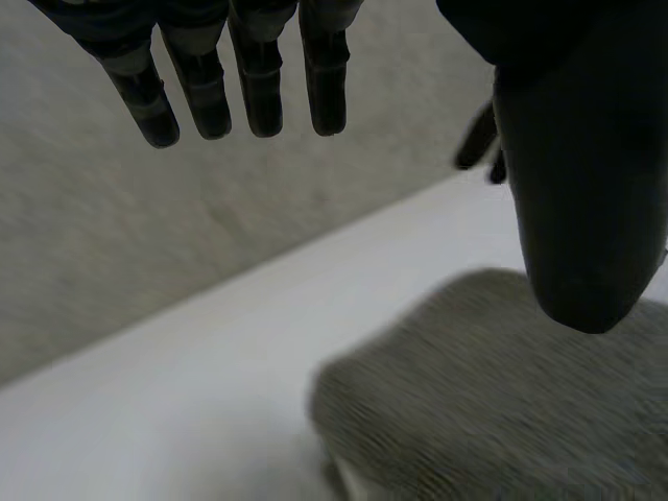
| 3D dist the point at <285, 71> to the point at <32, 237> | 0.456 m |
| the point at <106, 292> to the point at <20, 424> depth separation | 0.173 m |
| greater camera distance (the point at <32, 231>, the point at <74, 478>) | the point at <32, 231> |
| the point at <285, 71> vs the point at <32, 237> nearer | the point at <32, 237> |
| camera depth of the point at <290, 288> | 0.563 m |
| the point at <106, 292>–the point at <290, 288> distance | 0.268 m |
